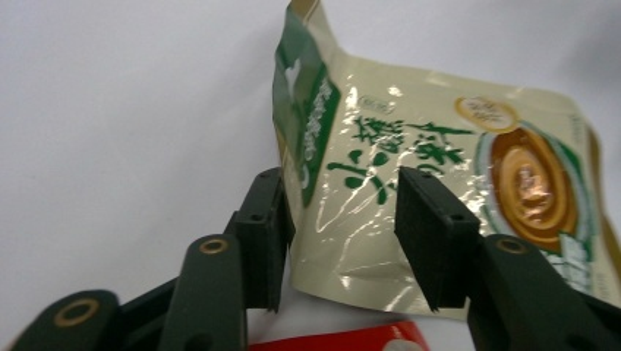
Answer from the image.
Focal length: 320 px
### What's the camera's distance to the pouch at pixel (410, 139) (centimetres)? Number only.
14.4

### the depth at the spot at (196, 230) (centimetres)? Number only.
12.8

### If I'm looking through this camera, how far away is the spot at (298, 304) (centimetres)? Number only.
11.8

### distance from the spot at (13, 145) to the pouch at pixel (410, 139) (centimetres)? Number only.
17.7

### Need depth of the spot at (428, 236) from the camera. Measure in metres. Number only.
0.079

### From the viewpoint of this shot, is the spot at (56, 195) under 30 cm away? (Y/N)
Y

